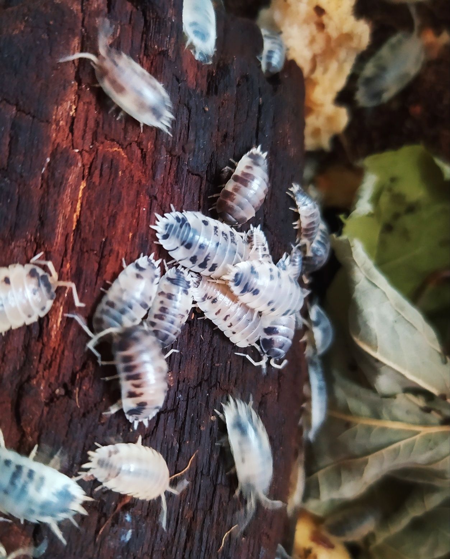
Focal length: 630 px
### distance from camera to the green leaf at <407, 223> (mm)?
103

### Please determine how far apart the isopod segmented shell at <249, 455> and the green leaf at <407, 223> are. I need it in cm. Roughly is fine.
5

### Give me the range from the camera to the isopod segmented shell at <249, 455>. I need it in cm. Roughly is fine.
7

